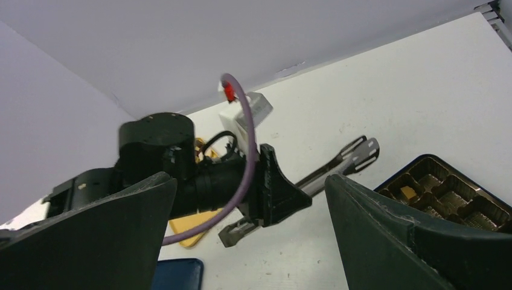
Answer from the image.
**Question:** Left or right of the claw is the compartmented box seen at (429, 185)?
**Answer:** Right.

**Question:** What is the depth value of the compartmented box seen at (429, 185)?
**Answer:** 44.0 cm.

